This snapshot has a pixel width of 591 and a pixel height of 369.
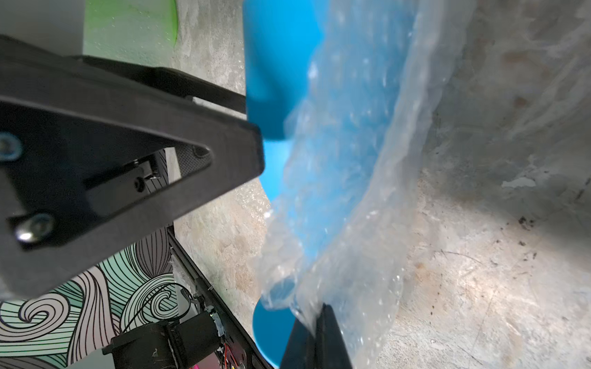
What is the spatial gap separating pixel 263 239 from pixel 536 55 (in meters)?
0.252

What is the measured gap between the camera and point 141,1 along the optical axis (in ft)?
1.077

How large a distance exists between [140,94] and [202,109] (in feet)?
0.053

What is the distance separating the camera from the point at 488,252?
110 mm

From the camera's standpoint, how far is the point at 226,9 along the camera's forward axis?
254mm

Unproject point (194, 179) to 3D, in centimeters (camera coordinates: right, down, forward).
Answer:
(-3.4, -0.1, 8.2)

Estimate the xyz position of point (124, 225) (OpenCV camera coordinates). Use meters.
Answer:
(-0.056, 0.013, 0.082)

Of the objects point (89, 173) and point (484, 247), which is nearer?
point (89, 173)

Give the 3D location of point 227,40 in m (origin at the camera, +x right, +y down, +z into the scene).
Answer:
(-0.073, -0.147, 0.262)

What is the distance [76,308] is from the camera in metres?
0.557

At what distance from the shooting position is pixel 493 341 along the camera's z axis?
114mm

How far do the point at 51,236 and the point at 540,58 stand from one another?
183mm

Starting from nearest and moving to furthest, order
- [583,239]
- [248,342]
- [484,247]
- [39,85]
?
[39,85]
[583,239]
[484,247]
[248,342]

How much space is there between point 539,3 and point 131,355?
1.630ft

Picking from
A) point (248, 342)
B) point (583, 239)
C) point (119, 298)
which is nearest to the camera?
point (583, 239)

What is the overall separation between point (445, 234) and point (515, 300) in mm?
39

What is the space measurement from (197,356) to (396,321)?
342mm

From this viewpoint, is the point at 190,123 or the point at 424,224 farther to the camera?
the point at 424,224

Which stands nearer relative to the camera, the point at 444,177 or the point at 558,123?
the point at 558,123

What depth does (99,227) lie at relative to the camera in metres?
0.080

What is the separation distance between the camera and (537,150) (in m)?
0.091

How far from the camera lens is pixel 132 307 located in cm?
62.6

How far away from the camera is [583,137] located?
0.267 feet
